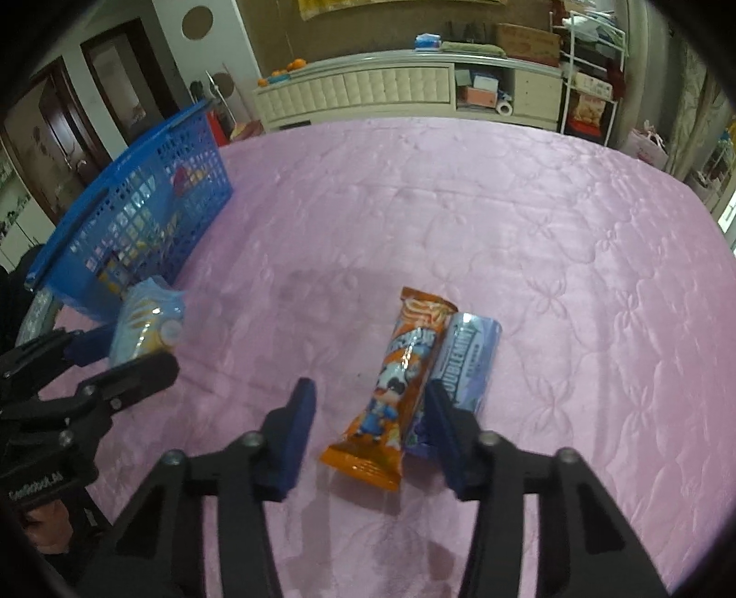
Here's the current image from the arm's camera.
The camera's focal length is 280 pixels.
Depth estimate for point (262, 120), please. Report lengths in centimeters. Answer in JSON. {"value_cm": 130.0}
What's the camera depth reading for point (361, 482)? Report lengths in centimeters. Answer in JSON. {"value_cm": 12.0}
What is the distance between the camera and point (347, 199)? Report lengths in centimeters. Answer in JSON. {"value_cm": 23.5}
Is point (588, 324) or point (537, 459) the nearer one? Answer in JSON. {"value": "point (537, 459)"}
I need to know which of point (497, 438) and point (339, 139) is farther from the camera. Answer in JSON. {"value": "point (339, 139)"}
